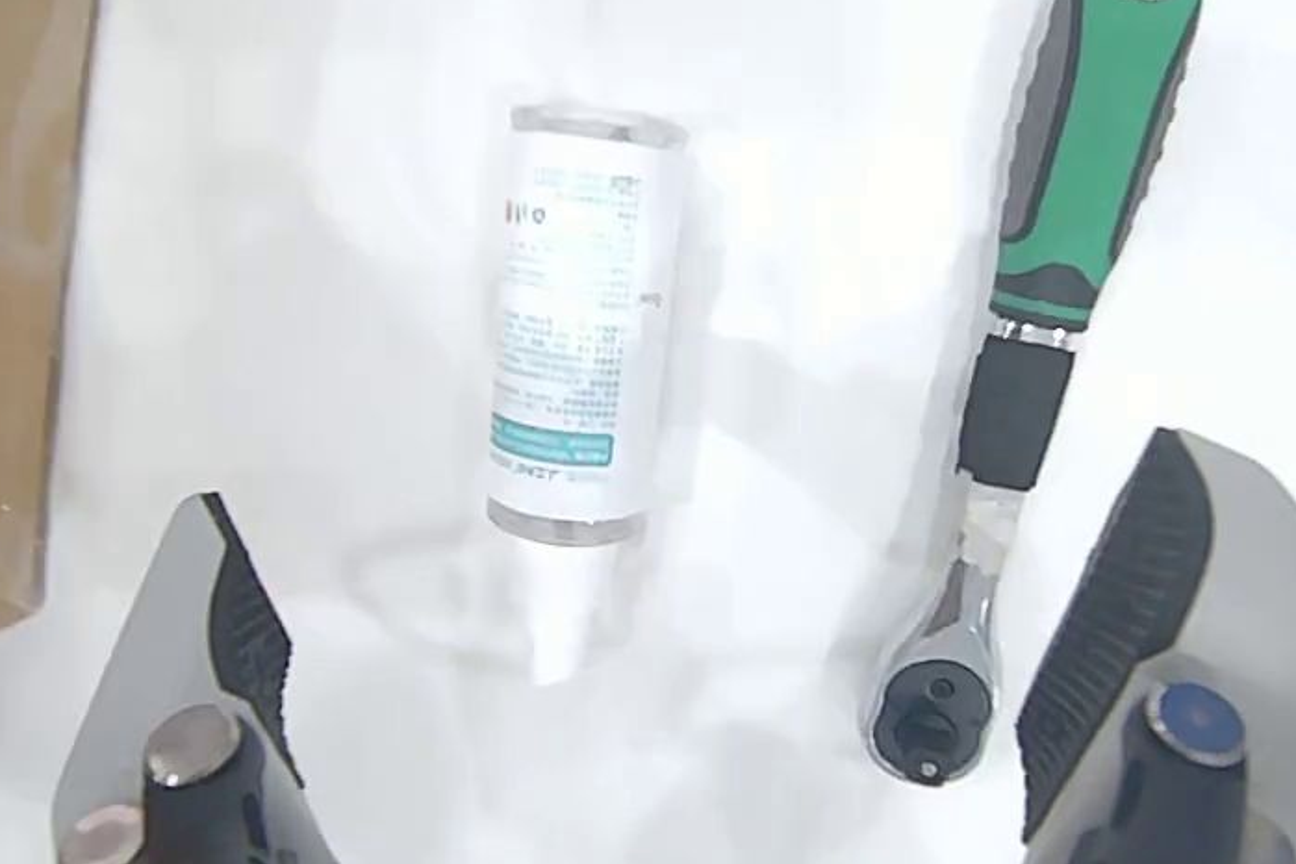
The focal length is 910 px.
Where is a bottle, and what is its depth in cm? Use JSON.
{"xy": [579, 321], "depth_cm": 19.4}
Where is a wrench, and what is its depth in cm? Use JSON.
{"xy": [1080, 241], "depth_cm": 18.8}
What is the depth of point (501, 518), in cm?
20.9
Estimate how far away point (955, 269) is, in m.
0.215
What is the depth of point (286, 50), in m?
0.228
